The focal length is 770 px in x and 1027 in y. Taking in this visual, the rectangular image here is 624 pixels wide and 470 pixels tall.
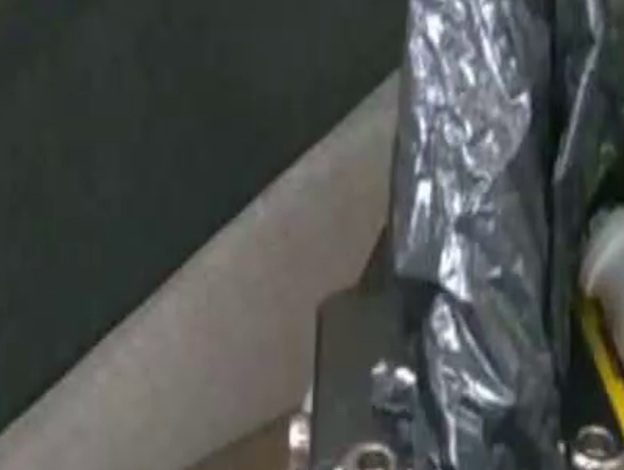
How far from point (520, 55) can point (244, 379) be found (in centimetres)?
28.0

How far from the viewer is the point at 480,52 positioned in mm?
112

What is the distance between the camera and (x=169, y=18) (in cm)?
22.0

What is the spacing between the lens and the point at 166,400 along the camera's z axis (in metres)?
0.355

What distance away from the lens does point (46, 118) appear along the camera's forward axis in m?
0.206

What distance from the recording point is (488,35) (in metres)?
0.112

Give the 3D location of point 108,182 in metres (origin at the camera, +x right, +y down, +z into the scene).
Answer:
(-0.062, -0.012, 0.232)

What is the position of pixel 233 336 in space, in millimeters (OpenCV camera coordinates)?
(-37, 35, 351)

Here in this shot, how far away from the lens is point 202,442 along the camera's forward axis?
383mm

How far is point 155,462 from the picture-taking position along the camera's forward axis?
0.376 metres

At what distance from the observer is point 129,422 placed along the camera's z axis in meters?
0.353

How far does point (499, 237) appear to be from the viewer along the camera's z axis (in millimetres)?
108

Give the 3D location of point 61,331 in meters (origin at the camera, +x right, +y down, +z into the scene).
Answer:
(-0.080, 0.023, 0.243)

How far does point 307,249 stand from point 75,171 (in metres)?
0.140
